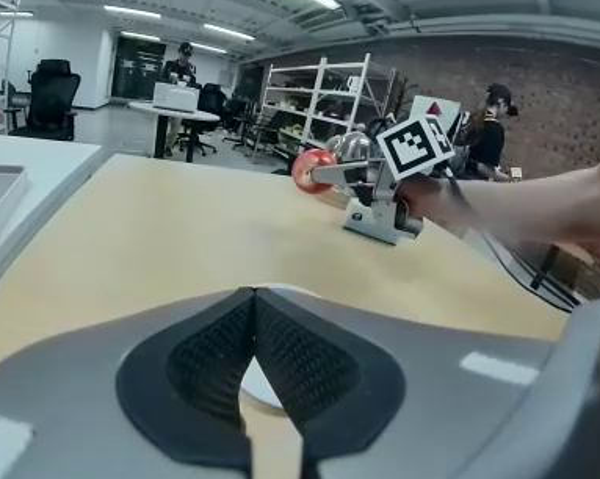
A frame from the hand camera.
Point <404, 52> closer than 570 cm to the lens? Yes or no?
yes

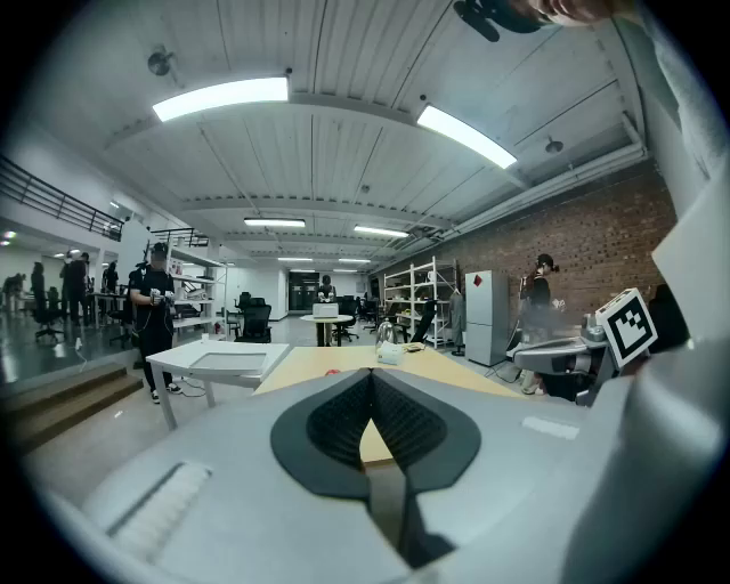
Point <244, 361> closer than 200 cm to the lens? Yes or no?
yes

